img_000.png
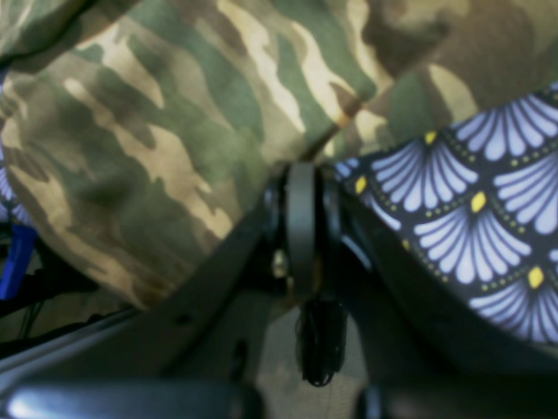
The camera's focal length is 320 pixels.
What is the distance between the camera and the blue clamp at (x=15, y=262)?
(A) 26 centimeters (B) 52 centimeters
(A) 26 centimeters
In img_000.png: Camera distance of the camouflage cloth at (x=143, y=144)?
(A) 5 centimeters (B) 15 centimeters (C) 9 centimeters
(B) 15 centimeters
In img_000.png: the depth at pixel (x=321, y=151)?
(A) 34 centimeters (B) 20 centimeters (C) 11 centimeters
(C) 11 centimeters
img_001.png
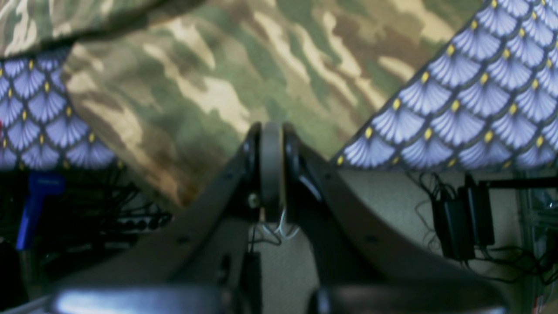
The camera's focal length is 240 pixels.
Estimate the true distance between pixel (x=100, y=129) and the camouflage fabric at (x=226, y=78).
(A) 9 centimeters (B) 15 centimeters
(A) 9 centimeters
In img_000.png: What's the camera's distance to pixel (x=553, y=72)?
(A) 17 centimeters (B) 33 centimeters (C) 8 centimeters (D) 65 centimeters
(C) 8 centimeters
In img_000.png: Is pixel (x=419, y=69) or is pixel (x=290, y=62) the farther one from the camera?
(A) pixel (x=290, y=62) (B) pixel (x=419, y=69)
(A) pixel (x=290, y=62)
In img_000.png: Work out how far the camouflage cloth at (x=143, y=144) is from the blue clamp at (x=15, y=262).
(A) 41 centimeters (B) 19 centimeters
(B) 19 centimeters
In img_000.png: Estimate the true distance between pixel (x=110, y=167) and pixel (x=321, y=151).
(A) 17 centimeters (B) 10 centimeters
(B) 10 centimeters
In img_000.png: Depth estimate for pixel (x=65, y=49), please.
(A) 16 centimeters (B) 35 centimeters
(A) 16 centimeters
